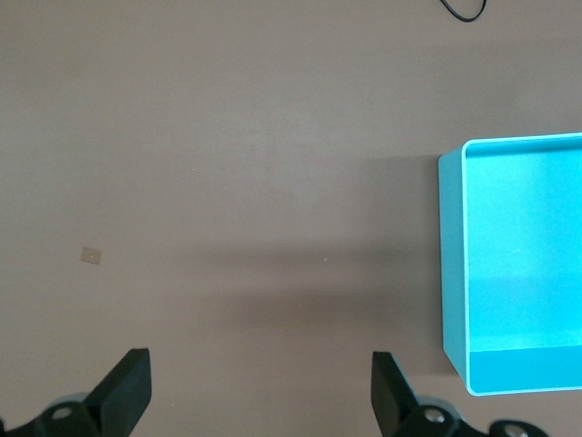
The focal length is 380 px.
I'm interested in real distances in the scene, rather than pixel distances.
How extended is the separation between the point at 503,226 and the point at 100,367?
0.64 meters

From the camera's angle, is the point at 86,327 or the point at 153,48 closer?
the point at 153,48

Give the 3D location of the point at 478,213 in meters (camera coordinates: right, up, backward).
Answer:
(0.273, 0.007, -0.548)

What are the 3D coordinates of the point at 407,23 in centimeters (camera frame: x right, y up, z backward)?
(16.3, 27.2, -53.0)

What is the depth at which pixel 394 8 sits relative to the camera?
528 millimetres

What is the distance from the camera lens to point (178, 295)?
0.56 metres

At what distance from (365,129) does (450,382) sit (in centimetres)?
40.3

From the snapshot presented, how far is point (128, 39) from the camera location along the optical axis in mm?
535

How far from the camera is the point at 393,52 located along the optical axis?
533 mm

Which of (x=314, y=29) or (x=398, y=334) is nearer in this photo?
(x=314, y=29)

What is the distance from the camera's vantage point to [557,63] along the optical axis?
532 millimetres

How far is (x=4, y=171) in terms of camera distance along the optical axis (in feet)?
1.81

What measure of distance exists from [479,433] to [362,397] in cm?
52.1

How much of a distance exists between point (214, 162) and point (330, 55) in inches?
8.83

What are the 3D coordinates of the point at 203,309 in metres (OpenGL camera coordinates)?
(-0.131, -0.137, -0.565)

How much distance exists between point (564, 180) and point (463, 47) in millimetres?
241

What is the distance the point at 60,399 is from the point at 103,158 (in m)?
0.38

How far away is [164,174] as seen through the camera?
1.803ft

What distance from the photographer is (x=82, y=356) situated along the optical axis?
574 mm

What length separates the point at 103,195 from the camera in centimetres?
55.3

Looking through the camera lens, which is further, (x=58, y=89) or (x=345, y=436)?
(x=345, y=436)
